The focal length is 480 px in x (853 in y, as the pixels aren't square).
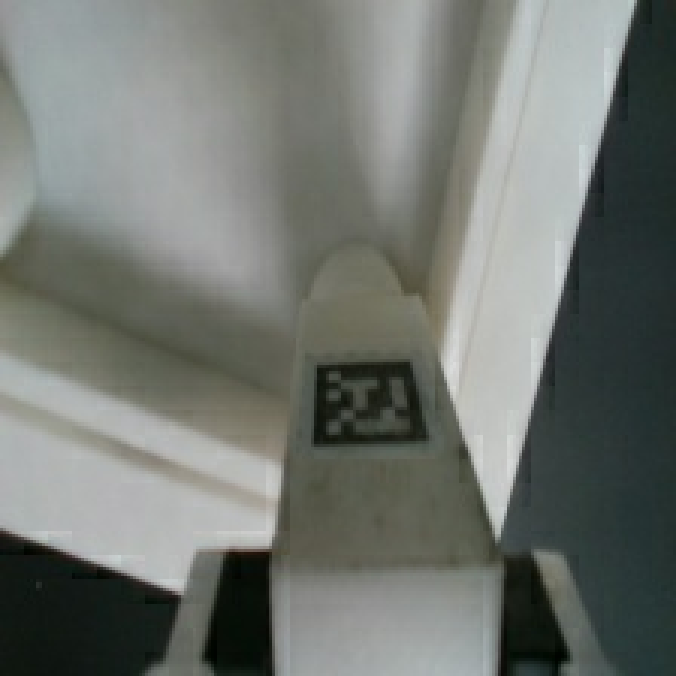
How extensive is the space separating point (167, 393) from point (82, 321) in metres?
0.034

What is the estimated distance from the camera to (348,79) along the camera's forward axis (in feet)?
0.467

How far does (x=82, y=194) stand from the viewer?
0.146 m

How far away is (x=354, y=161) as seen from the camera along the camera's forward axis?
0.147m

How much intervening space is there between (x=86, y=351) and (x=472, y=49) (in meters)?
0.125

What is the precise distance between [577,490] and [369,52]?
11.5 centimetres

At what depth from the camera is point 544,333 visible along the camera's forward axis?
130 millimetres

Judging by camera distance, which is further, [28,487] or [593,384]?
[593,384]

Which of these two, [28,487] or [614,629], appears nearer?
[28,487]

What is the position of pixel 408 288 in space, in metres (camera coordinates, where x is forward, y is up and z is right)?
(0.155, 0.008, 0.022)

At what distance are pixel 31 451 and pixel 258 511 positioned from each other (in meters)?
0.062

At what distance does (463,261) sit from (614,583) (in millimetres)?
111

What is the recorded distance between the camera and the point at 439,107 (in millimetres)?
145

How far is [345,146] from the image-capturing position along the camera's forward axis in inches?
5.75

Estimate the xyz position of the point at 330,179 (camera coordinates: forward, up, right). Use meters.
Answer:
(0.148, 0.027, -0.004)

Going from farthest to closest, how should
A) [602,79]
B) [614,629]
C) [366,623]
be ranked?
[614,629]
[602,79]
[366,623]

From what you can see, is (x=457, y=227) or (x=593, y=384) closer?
(x=457, y=227)

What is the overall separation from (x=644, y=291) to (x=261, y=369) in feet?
0.424

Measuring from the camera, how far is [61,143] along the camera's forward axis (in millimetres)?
142

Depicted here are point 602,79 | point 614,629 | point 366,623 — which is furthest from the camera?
point 614,629

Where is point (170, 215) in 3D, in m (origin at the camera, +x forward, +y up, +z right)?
(0.148, 0.020, -0.053)

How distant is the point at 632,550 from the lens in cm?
18.0

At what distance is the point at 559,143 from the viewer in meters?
0.121
